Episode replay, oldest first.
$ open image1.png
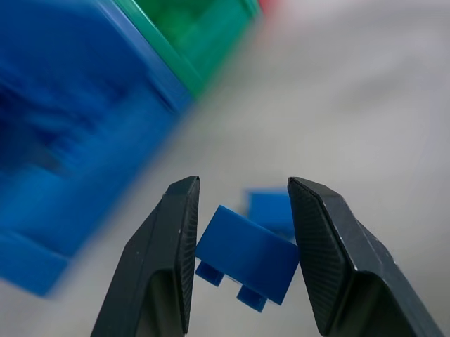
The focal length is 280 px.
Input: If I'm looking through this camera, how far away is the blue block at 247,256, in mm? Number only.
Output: 90
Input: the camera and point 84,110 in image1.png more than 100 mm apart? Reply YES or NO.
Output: YES
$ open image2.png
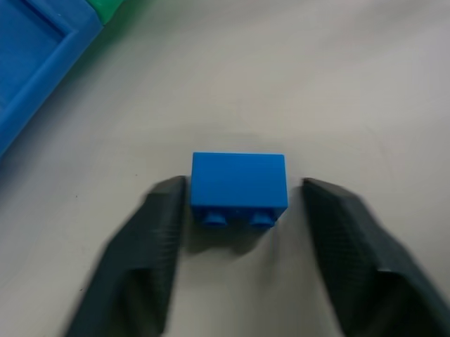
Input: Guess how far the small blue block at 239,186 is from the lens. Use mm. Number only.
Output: 86
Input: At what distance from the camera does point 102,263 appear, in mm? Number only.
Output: 62
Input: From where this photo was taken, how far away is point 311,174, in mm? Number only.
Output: 104
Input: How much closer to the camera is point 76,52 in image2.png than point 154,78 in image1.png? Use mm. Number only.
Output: 55
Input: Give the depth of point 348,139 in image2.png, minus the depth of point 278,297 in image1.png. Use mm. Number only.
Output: 24
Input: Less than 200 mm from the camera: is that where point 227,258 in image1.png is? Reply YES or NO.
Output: YES
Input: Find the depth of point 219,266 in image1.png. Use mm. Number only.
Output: 90
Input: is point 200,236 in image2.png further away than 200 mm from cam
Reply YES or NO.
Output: NO
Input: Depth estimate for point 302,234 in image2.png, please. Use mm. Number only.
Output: 97
